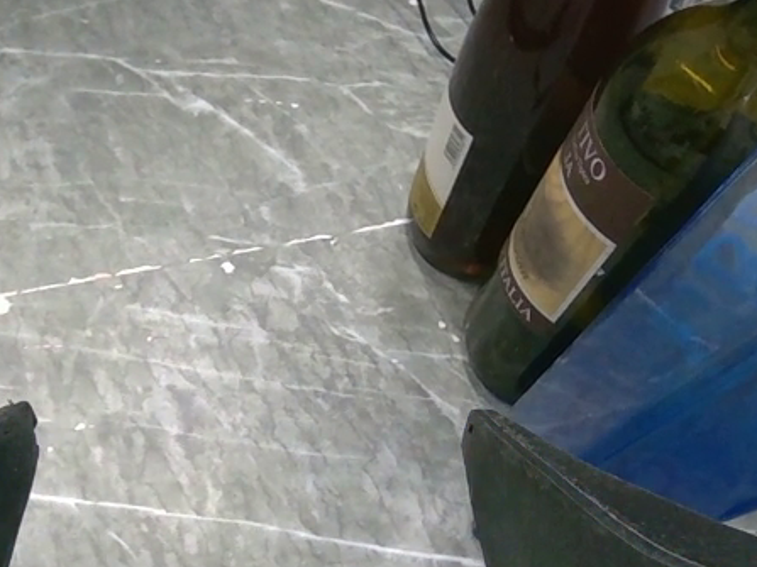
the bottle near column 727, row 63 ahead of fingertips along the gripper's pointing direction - 12.1 cm
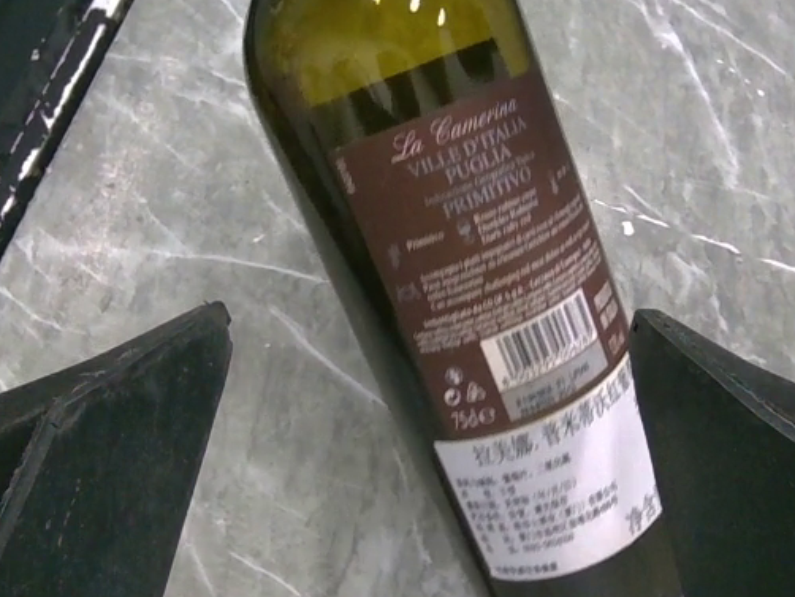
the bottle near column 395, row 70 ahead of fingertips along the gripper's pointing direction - 4.6 cm
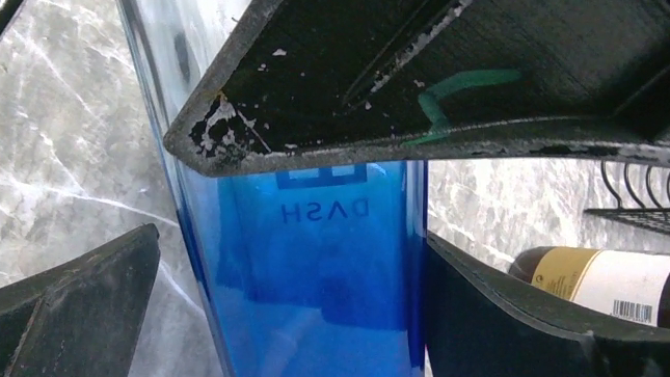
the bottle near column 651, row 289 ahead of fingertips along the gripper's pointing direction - 4.0 cm
